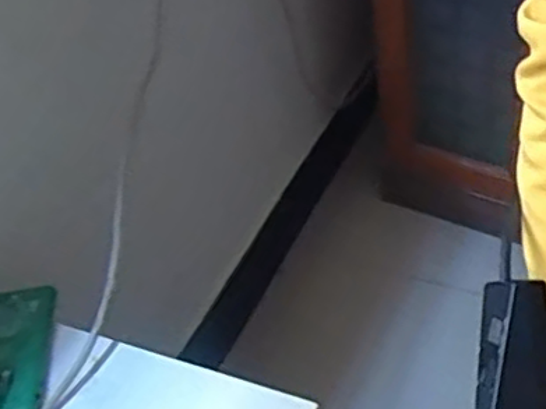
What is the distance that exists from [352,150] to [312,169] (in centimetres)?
9.4

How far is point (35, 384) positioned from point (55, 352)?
31 mm

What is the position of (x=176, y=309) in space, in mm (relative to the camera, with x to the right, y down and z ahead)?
(-127, 142, 1102)

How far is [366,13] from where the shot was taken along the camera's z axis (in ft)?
4.922

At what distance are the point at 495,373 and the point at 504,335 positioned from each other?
1.7cm

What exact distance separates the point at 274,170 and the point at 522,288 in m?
0.988

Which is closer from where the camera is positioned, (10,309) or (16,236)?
(10,309)

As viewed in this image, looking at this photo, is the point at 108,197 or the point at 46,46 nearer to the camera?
the point at 46,46

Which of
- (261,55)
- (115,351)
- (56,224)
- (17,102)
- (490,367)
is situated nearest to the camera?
(490,367)

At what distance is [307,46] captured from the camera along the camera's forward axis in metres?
1.263

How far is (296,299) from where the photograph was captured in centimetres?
137.2

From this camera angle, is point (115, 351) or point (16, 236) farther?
point (16, 236)

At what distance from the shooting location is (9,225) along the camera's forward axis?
85.4 centimetres

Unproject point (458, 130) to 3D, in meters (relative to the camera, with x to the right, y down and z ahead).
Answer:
(0.318, -0.126, 1.309)

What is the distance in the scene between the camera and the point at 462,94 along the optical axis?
128.2 cm

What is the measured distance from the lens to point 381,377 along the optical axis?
1.252m

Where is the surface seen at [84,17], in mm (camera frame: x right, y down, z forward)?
(-197, -200, 865)

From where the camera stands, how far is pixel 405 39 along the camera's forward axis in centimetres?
126.3

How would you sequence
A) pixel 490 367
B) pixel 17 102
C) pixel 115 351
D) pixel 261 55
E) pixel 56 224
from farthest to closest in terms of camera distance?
pixel 261 55, pixel 56 224, pixel 17 102, pixel 115 351, pixel 490 367

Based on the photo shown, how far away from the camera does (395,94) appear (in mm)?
1336

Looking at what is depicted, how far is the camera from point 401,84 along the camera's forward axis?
1.321 meters

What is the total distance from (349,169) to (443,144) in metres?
0.214

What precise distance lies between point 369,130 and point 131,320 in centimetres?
71.4
